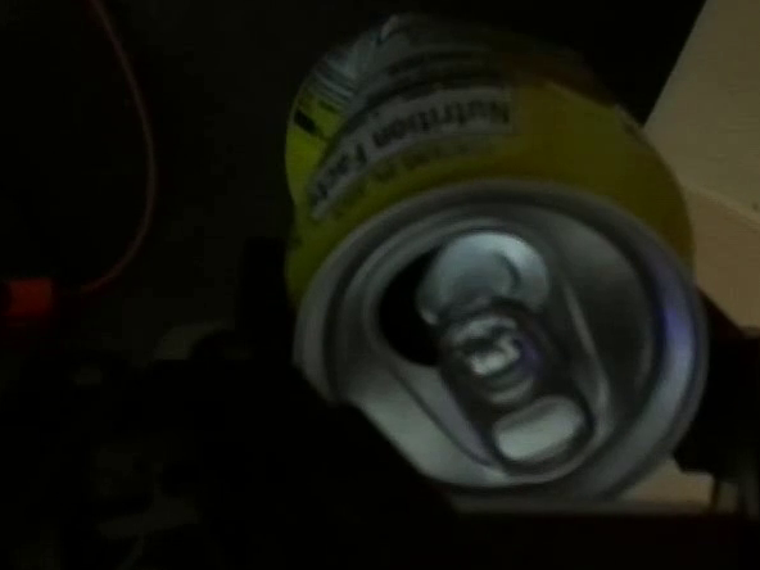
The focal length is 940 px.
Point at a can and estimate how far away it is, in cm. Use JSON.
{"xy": [494, 292], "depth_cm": 13.2}
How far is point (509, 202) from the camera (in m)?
0.13
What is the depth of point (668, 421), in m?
0.13
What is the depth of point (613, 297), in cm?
13.0
